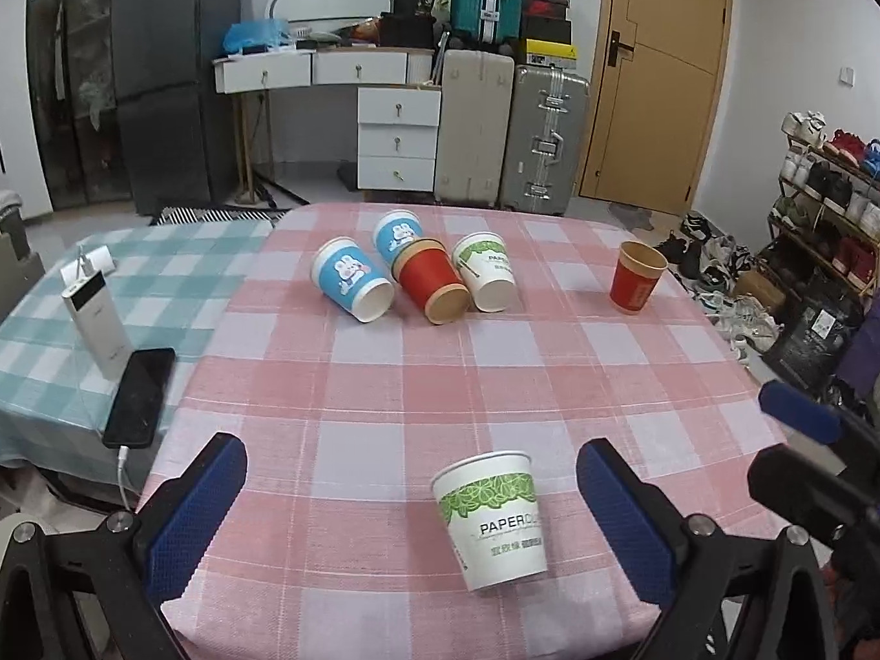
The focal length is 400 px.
If the blue rabbit-print cup at x=351, y=287 and the black phone at x=141, y=396 traded places, would the black phone at x=141, y=396 end up to the left or right of the blue rabbit-print cup at x=351, y=287? right
Taking error as where the robot ended minus where it should be, in image x increasing rightward: if it should be at the white power bank at x=95, y=328 but ended at the blue rabbit-print cup at x=351, y=287, is the error positive or negative? positive
Panning which way, right or left, would be a mistake if you want the black phone at x=141, y=396 centred in the shot? right
If you scanned the image starting at its right edge, which would you reach last, the white power bank at x=95, y=328 or the white green-leaf cup at x=486, y=272? the white power bank
